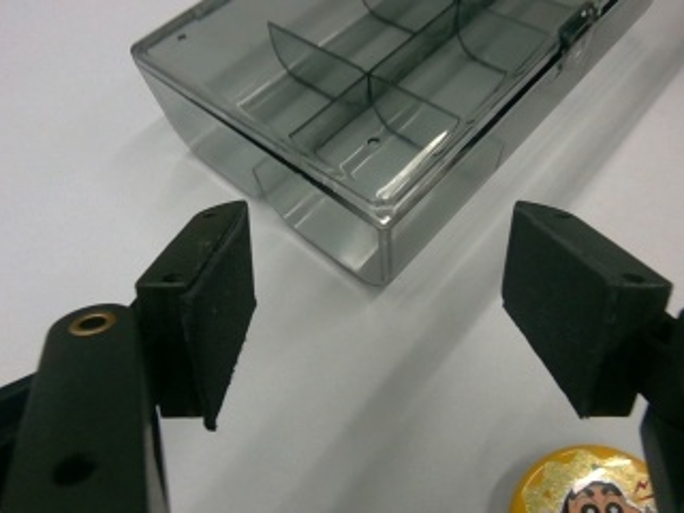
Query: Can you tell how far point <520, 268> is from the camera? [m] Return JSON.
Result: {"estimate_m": 0.098}
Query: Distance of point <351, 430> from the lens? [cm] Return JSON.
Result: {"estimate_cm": 14.0}
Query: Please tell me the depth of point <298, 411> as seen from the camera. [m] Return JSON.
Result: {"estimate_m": 0.144}
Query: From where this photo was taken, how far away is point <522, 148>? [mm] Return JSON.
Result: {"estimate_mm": 188}
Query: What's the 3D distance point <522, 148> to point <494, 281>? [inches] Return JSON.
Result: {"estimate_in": 2.5}
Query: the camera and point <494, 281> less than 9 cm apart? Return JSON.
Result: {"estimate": false}
